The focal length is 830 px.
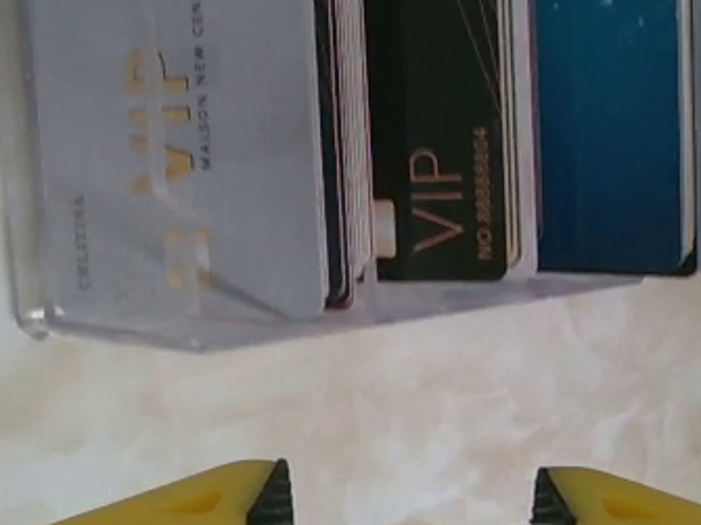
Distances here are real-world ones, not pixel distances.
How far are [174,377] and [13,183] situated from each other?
0.06 m

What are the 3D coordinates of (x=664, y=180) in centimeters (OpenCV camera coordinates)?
(6.1, -1.6, 15.6)

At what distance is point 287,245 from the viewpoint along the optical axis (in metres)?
0.14

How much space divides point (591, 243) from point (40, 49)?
113 millimetres

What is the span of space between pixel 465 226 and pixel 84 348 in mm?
84

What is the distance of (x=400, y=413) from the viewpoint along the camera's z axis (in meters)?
0.23

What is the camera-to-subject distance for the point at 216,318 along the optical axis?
0.15m

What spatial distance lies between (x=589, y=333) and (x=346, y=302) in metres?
0.14

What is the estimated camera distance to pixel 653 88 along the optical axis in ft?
0.51

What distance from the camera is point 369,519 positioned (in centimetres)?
22.4

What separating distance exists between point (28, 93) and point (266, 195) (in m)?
0.06

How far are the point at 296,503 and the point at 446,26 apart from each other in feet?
0.41

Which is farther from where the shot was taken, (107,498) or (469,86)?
(107,498)

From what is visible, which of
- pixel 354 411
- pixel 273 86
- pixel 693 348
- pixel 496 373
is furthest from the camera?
pixel 693 348

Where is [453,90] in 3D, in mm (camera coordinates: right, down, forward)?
(19, -32, 152)

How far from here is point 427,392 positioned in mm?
231

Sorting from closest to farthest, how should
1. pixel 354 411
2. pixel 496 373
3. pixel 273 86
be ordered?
pixel 273 86 < pixel 354 411 < pixel 496 373

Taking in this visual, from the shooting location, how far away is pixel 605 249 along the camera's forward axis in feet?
0.53

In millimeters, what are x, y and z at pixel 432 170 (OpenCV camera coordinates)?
(16, -18, 156)

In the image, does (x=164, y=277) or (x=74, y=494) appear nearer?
(x=164, y=277)

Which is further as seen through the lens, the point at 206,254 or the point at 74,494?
the point at 74,494

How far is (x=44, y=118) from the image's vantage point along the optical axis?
0.16m

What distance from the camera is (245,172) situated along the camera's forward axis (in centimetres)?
14.6
